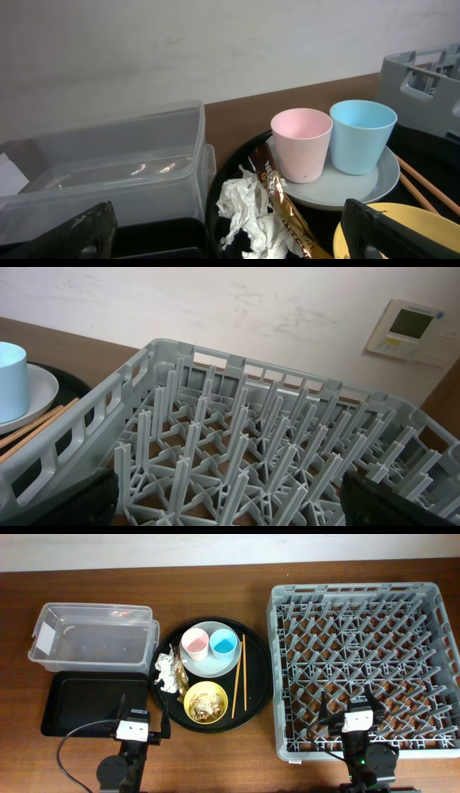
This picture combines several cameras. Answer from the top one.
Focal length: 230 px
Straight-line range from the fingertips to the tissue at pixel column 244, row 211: 181 mm.
